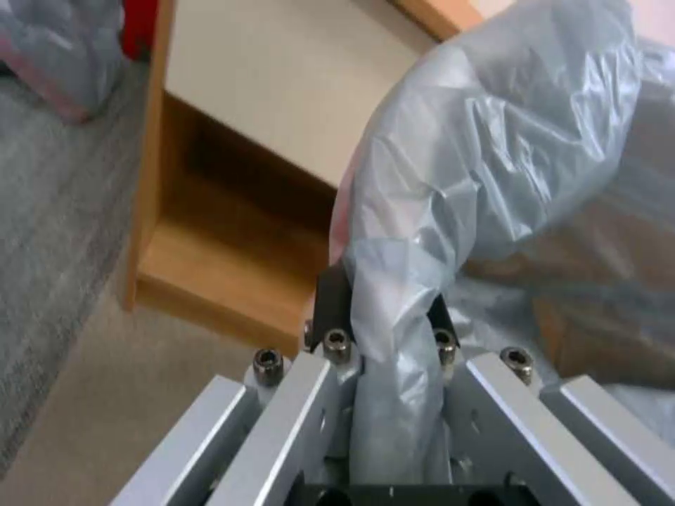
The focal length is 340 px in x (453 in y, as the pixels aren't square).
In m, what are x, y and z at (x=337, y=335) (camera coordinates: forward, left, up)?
(0.101, 0.000, -0.018)

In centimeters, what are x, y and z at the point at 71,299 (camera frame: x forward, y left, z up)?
(45.2, 35.5, -4.7)

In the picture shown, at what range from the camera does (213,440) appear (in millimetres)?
72

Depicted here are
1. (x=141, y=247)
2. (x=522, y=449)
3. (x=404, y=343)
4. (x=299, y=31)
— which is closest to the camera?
(x=522, y=449)

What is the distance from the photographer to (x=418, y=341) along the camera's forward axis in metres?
0.095

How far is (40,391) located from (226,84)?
1.117ft

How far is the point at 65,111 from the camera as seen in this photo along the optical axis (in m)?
0.581

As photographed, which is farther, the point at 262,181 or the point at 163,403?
the point at 262,181

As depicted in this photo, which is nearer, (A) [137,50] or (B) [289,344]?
(B) [289,344]

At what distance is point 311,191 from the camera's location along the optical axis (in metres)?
0.735

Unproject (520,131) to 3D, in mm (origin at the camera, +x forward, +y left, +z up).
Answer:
(115, -61, 30)

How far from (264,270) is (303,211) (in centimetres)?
16.2

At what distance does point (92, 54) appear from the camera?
0.574m

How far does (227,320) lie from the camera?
506 millimetres

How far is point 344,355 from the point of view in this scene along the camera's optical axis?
96 mm

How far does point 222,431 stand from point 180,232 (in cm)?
48.2

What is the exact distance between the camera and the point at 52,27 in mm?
520

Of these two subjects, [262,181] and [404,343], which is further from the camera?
[262,181]

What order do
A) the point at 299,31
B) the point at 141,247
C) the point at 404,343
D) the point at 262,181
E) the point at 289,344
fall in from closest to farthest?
the point at 404,343 < the point at 299,31 < the point at 141,247 < the point at 289,344 < the point at 262,181

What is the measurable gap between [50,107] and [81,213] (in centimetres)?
19.3

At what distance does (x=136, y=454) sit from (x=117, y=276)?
0.652 feet

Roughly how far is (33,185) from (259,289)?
0.351 m

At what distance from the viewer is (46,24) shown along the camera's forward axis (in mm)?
515
